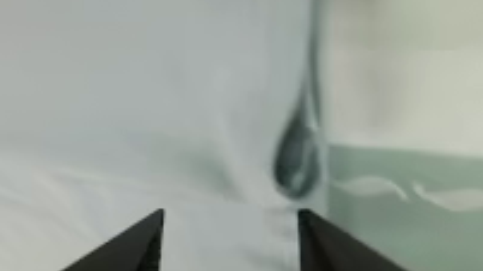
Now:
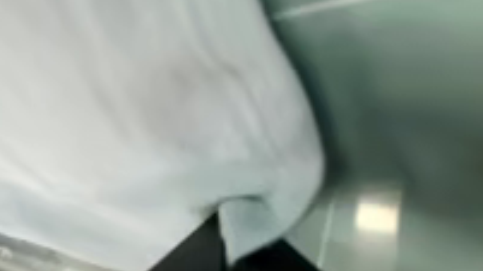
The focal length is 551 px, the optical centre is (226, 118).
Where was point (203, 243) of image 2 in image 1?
on the gripper
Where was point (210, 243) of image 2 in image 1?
on the gripper
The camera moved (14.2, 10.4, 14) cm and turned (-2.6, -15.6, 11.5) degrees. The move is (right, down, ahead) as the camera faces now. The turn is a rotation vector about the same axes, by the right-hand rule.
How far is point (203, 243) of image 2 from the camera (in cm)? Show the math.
Match in image 1: it moves with the camera, so can't triangulate
Depth by eye ≈ 15.9 cm
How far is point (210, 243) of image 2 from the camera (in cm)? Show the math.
Match in image 1: it moves with the camera, so can't triangulate
Depth by eye ≈ 15.9 cm
